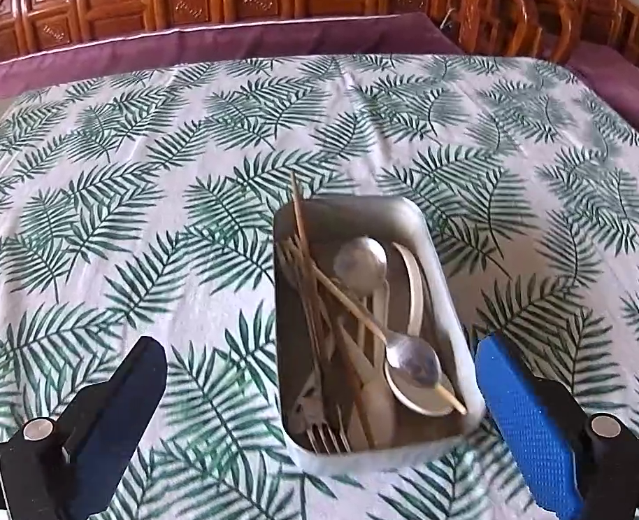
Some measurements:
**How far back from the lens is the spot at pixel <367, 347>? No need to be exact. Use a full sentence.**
The camera sees the spot at pixel <367, 347> at a depth of 310 millimeters.

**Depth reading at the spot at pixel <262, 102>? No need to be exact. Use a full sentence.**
The distance from the camera to the spot at pixel <262, 102> comes out to 572 millimeters.

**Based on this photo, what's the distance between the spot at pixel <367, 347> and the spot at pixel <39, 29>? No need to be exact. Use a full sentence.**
A string stretched from the spot at pixel <367, 347> to the spot at pixel <39, 29> would measure 1474 millimeters.

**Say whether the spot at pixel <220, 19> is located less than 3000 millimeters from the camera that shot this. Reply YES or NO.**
YES.

